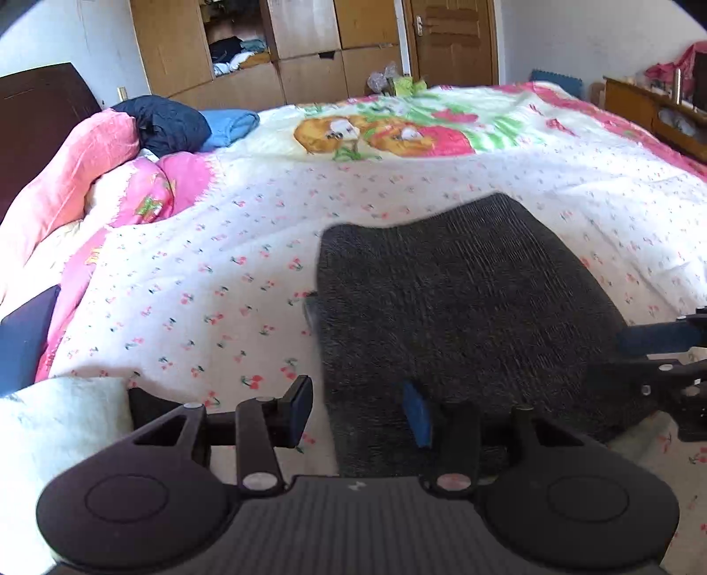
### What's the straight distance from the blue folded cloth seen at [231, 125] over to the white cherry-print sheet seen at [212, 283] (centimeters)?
66.9 centimeters

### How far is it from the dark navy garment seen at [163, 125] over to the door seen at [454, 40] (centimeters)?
285.4 centimeters

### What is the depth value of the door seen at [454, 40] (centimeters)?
215.1 centimeters

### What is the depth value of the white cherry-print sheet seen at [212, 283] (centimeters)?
30.6 centimeters

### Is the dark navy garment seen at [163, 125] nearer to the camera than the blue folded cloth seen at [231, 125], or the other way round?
the dark navy garment

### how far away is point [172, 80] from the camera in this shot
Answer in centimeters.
155.0 centimeters

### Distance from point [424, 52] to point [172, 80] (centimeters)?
206.7 centimeters

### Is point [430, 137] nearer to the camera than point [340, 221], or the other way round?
point [340, 221]

